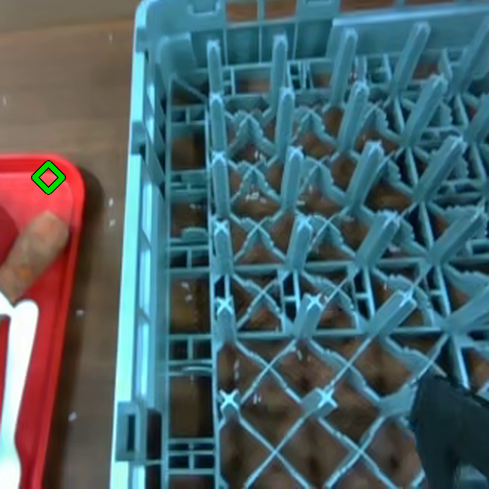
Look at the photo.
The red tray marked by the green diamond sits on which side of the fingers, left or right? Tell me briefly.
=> Left, no doubt.
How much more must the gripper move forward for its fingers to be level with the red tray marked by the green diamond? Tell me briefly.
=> 354 millimetres ahead.
